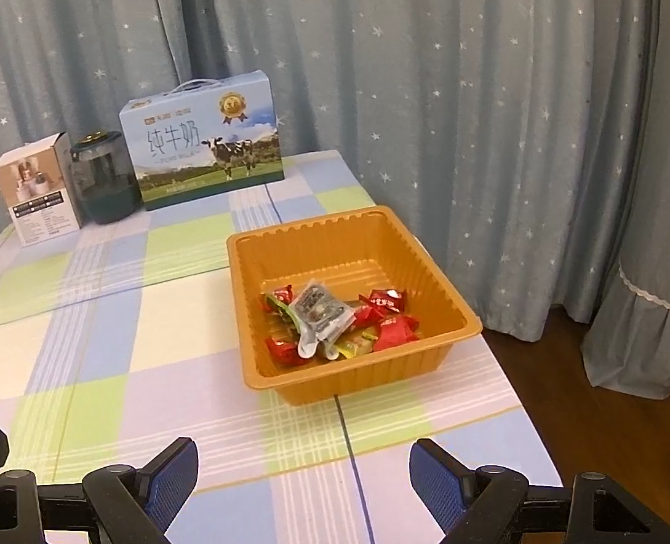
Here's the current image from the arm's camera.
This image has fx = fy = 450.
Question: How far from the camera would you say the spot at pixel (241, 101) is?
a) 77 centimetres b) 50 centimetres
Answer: a

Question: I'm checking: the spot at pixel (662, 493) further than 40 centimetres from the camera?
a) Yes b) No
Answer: a

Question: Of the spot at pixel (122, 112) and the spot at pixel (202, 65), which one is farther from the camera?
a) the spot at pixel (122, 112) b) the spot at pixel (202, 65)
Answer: b

